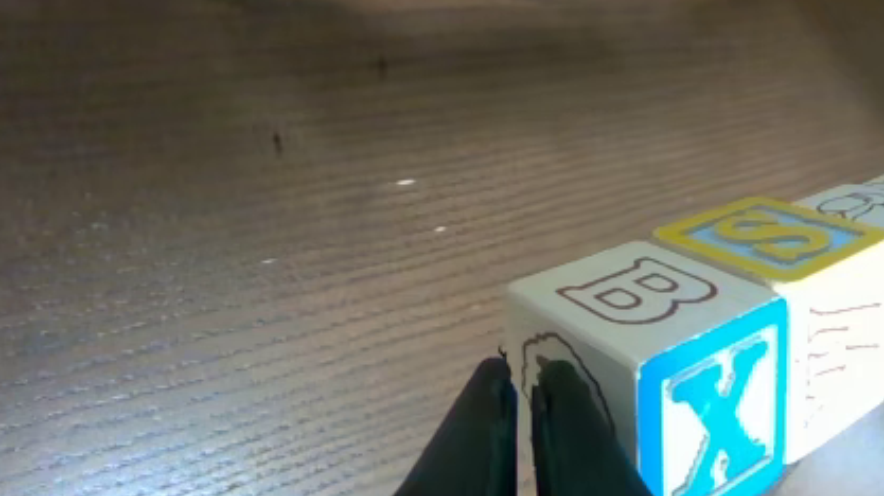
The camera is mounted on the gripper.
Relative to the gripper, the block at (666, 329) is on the right.
